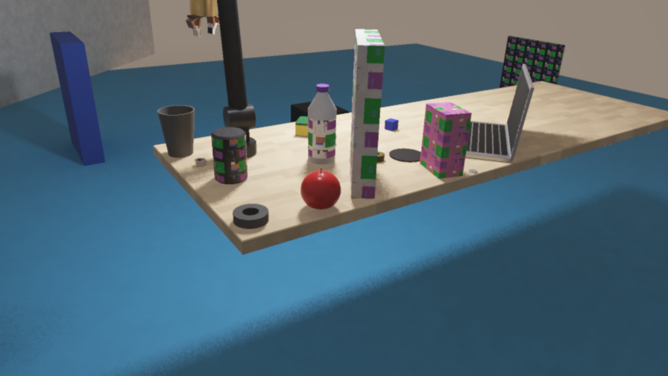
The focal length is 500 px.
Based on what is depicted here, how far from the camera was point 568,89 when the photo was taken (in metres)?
2.008

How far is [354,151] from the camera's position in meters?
1.018

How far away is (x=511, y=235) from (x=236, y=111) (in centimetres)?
151.0

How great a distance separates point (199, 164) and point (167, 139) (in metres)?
0.112

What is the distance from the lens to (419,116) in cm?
161.7

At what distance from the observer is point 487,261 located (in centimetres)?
205.0

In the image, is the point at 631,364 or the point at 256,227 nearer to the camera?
the point at 256,227

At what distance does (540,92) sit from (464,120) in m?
1.007

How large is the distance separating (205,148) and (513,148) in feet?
2.563

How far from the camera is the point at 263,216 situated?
93.8 centimetres

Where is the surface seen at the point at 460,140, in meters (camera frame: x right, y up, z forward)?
(0.286, 0.107, 1.142)

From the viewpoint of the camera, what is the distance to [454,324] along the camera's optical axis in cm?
169.4

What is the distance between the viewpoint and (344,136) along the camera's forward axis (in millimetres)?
1420

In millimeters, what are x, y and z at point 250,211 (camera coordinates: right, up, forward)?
(-162, -45, 973)

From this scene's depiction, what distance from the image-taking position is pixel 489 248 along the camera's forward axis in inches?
84.24

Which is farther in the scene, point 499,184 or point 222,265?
point 499,184

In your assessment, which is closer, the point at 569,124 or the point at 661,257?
the point at 569,124

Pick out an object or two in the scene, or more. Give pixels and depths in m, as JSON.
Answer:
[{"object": "box", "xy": [445, 139], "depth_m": 1.128}, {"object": "coaster", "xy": [405, 155], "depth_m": 1.288}, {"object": "laptop", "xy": [502, 135], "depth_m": 1.427}]
